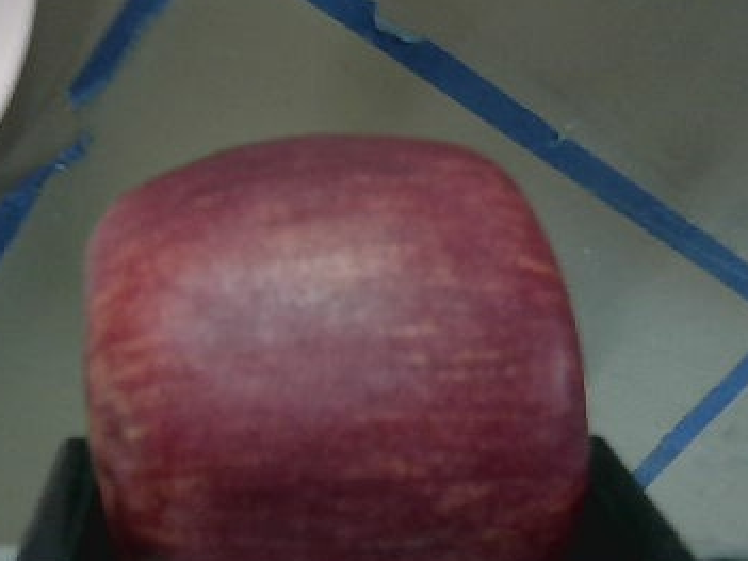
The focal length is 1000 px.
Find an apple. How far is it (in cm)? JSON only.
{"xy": [339, 429], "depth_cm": 12.0}
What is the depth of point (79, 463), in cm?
14.2
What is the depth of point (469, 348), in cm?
12.4
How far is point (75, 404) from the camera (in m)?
0.321
